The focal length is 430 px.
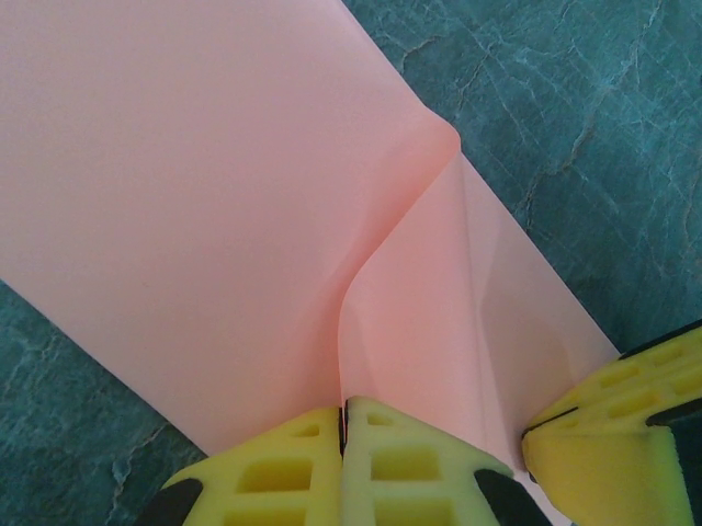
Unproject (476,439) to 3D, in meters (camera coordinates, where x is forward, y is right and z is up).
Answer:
(0.109, 0.033, -0.045)

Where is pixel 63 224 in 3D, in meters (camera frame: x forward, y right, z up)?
(0.079, -0.052, 0.007)

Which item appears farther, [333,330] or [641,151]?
[641,151]

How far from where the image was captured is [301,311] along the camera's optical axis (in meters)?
0.095

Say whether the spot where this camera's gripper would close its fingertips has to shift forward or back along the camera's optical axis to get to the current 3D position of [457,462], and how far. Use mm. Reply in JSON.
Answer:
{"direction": "back", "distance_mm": 29}

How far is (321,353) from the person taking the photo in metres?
0.096

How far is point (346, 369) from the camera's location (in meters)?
0.098

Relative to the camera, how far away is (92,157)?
0.082m

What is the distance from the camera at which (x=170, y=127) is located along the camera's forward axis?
0.088 meters

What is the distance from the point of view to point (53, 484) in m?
0.075

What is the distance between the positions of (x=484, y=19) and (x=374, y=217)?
0.072 meters

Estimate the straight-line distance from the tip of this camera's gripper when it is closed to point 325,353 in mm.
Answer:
16

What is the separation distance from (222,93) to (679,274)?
158 mm

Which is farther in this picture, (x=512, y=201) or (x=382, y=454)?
(x=512, y=201)

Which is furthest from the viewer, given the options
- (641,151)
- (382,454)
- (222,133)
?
(641,151)

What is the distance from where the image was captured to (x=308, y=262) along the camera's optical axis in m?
0.097

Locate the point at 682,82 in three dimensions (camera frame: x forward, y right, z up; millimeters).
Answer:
(160, 126, 68)

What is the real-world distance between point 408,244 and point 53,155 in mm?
77

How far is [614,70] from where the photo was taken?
14.6 centimetres

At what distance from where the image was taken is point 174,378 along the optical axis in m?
0.084

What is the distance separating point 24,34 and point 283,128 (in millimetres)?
51

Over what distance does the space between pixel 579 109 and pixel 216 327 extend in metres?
0.129

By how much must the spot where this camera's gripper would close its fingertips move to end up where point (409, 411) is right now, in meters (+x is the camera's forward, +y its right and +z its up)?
(0.008, 0.014, 0.000)

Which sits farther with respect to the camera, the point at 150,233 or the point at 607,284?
the point at 607,284

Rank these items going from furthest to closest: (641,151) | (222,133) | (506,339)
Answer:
(641,151) → (506,339) → (222,133)

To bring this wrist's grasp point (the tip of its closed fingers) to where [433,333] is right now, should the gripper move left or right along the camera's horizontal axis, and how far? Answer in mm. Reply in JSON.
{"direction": "right", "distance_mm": 21}

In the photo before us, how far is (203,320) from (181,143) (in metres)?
0.037
